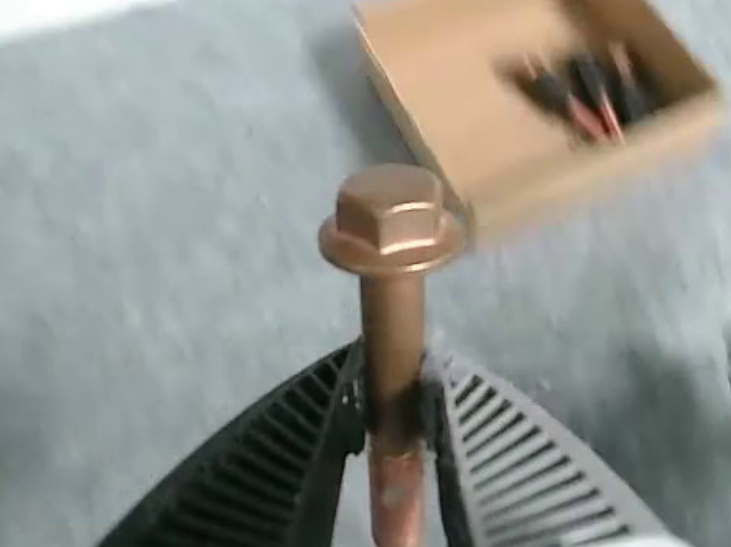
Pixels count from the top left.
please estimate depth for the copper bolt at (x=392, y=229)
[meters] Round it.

0.10 m

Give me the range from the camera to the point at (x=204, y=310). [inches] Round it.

15 in

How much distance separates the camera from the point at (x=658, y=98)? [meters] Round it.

0.40 m

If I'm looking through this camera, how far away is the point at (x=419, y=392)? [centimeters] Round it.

12 cm

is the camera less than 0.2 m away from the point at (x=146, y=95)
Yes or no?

no

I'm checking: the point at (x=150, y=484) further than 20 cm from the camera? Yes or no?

yes

